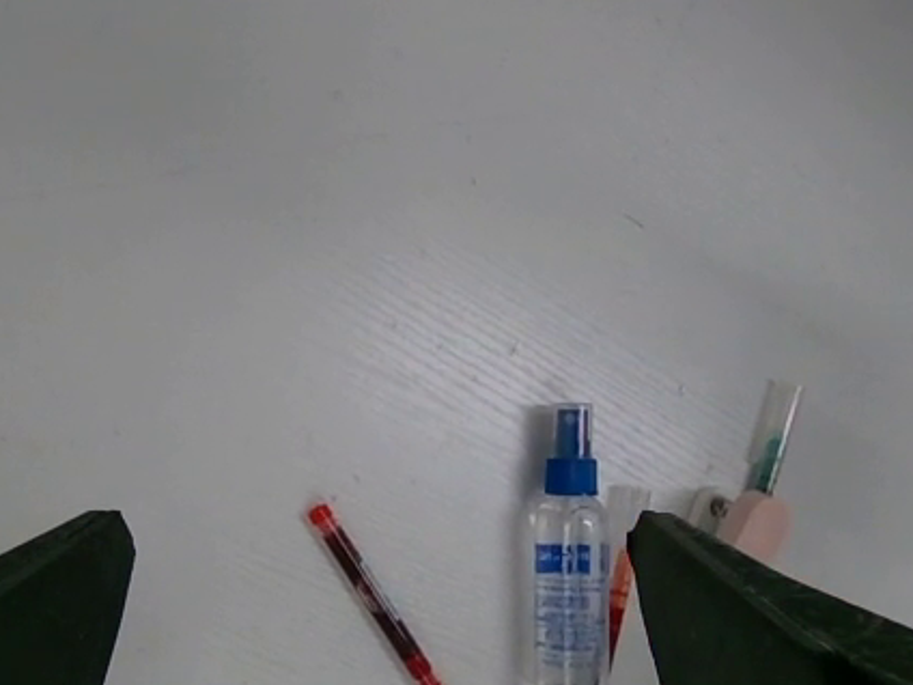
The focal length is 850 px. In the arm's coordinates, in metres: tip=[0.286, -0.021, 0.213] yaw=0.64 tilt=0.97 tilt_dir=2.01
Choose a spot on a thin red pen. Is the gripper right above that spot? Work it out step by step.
Thin red pen: at (324, 520)
Going straight down, the gripper lands at: (258, 502)
Offset right in the image ≈ 0.027 m
Offset up in the image ≈ -0.008 m
Image right, in the arm's axes = (cos(yaw), sin(yaw)) = (cos(0.64), sin(0.64)) = (0.802, 0.597)
Image up, in the arm's axes = (-sin(yaw), cos(yaw)) = (-0.597, 0.802)
Move = offset right * image right + offset up * image up = 0.027 * (0.802, 0.597) + (-0.008) * (-0.597, 0.802) = (0.026, 0.010) m
New position = tip + move = (0.286, -0.021) + (0.026, 0.010) = (0.312, -0.011) m
Distance to move = sqrt(0.026^2 + 0.010^2) = 0.028 m
Lined up (within 0.02 m)? 0.028 >= 0.02, so no
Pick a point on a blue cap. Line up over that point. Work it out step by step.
Blue cap: at (571, 468)
Going straight down, the gripper lands at: (258, 502)
Offset right in the image ≈ 0.130 m
Offset up in the image ≈ 0.013 m
Image right, in the arm's axes = (cos(yaw), sin(yaw)) = (cos(0.64), sin(0.64)) = (0.802, 0.597)
Image up, in the arm's axes = (-sin(yaw), cos(yaw)) = (-0.597, 0.802)
Move = offset right * image right + offset up * image up = 0.130 * (0.802, 0.597) + 0.013 * (-0.597, 0.802) = (0.096, 0.088) m
New position = tip + move = (0.286, -0.021) + (0.096, 0.088) = (0.382, 0.067) m
Distance to move = sqrt(0.096^2 + 0.088^2) = 0.130 m
Lined up before the move (within 0.02 m)? 0.130 >= 0.02, so no
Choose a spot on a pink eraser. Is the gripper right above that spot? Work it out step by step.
Pink eraser: at (754, 526)
Going straight down, the gripper lands at: (258, 502)
Offset right in the image ≈ 0.211 m
Offset up in the image ≈ -0.013 m
Image right, in the arm's axes = (cos(yaw), sin(yaw)) = (cos(0.64), sin(0.64)) = (0.802, 0.597)
Image up, in the arm's axes = (-sin(yaw), cos(yaw)) = (-0.597, 0.802)
Move = offset right * image right + offset up * image up = 0.211 * (0.802, 0.597) + (-0.013) * (-0.597, 0.802) = (0.177, 0.116) m
New position = tip + move = (0.286, -0.021) + (0.177, 0.116) = (0.463, 0.095) m
Distance to move = sqrt(0.177^2 + 0.116^2) = 0.212 m
Lined up (within 0.02 m)? 0.212 >= 0.02, so no
